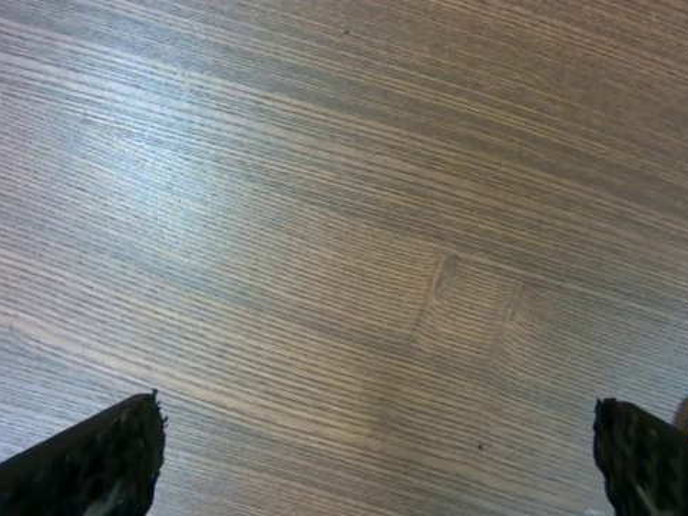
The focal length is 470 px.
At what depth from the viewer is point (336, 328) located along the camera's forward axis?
0.679ft

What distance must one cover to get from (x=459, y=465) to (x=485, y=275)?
0.284 ft

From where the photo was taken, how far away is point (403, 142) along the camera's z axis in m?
0.204

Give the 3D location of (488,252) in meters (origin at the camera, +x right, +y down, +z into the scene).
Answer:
(0.065, -0.002, 0.203)

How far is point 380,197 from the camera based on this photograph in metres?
0.205

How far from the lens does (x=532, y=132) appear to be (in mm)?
201

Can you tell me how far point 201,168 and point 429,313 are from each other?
118 millimetres

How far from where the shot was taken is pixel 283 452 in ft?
0.687

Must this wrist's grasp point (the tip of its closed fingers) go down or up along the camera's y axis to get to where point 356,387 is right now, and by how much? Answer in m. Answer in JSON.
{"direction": "down", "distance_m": 0.024}

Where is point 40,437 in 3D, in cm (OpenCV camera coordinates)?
(-13.2, 7.9, 21.4)

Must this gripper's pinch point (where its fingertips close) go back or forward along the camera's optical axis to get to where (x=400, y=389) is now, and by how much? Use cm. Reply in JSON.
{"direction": "forward", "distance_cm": 11.1}

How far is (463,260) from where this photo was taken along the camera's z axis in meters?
0.204

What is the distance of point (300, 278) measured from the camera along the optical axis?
0.207 metres

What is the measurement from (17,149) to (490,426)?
240mm

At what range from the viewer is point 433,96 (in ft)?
0.665

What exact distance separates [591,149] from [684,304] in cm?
8.4

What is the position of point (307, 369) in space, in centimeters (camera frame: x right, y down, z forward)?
(-1.6, 4.9, 20.8)

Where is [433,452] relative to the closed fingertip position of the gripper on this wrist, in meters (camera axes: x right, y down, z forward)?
(0.032, 0.054, 0.111)

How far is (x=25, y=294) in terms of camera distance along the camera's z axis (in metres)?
0.213

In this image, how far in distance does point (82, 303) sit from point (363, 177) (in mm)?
134

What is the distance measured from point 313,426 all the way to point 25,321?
133 mm

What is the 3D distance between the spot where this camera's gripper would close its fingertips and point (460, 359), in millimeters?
119
